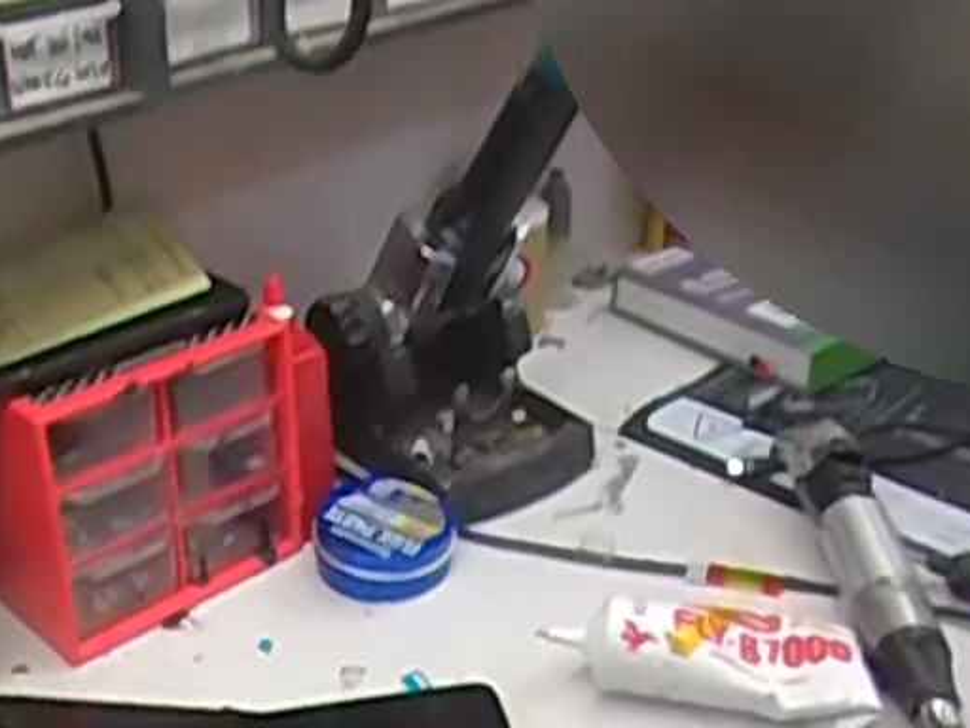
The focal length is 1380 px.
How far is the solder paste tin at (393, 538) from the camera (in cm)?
63.5
